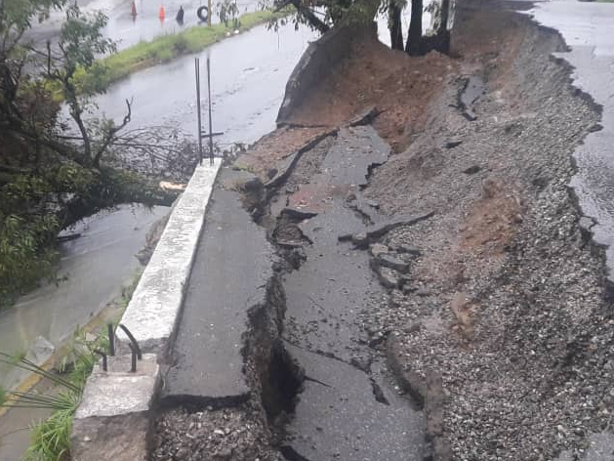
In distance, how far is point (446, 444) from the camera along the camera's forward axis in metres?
3.60

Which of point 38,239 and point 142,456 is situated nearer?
point 142,456

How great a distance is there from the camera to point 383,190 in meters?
6.58

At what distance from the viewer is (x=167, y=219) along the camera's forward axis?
5758 mm

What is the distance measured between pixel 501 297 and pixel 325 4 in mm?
8201

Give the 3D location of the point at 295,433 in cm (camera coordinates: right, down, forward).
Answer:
(-7, 105, 397)

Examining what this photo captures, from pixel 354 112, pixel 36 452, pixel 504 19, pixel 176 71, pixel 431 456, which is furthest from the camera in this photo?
pixel 176 71

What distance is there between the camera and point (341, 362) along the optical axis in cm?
443

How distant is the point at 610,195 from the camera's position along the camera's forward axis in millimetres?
4920

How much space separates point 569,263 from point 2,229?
6.92m

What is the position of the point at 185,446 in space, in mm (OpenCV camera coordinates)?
(-518, 922, 3229)

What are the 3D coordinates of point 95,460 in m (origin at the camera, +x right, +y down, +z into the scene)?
(-0.87, 0.94, 3.07)

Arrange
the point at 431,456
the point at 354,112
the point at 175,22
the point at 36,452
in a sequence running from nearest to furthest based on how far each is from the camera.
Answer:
the point at 431,456 → the point at 36,452 → the point at 354,112 → the point at 175,22

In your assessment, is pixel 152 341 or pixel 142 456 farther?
pixel 152 341

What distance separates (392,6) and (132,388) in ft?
31.0

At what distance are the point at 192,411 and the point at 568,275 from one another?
214 cm

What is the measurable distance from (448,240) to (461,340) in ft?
3.90

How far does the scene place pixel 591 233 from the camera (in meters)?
4.40

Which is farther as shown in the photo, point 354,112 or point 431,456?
point 354,112

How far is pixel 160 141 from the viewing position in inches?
606

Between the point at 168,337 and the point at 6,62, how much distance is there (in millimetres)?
6944

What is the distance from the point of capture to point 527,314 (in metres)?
4.14

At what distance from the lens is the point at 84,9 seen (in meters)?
33.6
